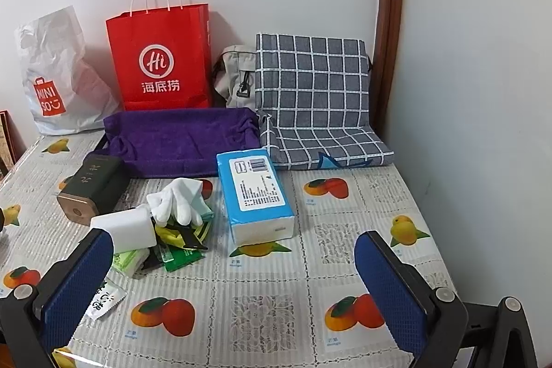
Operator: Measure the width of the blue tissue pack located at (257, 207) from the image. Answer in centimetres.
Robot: 8.5 cm
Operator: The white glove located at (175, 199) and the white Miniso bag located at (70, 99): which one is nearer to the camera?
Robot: The white glove
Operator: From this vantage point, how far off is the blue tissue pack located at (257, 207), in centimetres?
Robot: 38.7 cm
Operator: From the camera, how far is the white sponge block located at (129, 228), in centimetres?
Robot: 33.3 cm
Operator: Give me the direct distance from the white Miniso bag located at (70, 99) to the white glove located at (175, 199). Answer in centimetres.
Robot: 41.1 cm
